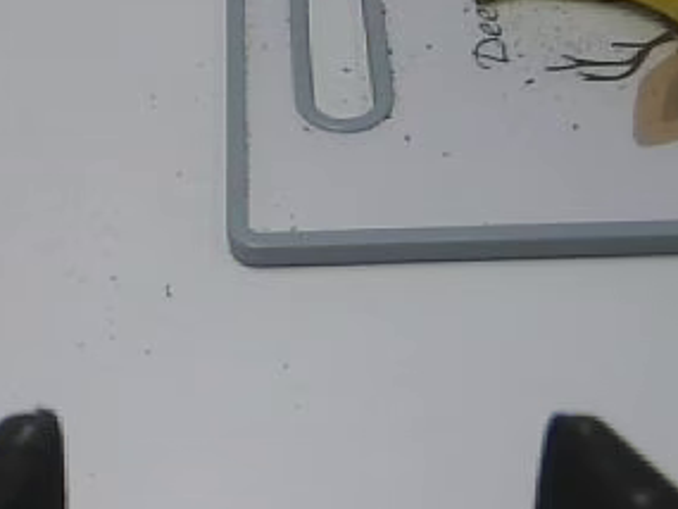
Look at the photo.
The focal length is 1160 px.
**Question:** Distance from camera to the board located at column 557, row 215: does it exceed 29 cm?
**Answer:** yes

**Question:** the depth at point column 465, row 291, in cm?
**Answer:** 41.9 cm

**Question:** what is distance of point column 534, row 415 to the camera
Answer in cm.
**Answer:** 39.0 cm

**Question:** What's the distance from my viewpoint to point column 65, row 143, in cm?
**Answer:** 45.8 cm

